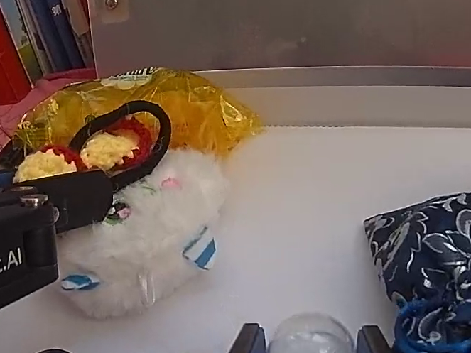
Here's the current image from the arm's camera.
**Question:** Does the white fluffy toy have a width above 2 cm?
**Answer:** yep

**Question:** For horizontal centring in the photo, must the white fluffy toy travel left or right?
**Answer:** right

